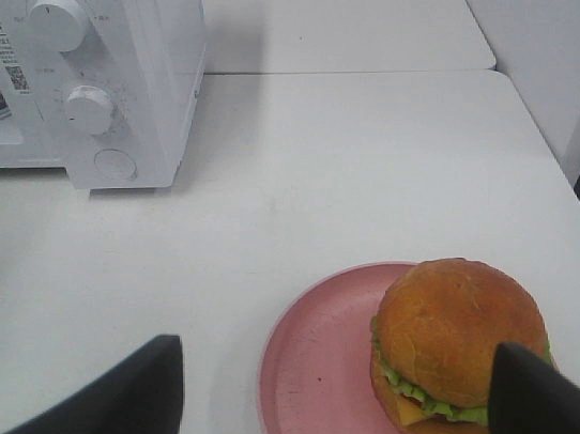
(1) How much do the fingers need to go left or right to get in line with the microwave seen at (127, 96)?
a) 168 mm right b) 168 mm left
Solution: b) 168 mm left
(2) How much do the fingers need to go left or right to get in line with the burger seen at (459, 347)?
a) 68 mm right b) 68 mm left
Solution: a) 68 mm right
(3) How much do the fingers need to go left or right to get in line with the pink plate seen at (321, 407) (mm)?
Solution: 11 mm left
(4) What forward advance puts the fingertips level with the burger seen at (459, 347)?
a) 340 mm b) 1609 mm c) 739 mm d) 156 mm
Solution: d) 156 mm
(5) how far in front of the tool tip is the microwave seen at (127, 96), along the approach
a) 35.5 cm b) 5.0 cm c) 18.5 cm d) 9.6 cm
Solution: a) 35.5 cm
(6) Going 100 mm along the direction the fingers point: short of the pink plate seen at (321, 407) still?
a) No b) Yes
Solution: b) Yes
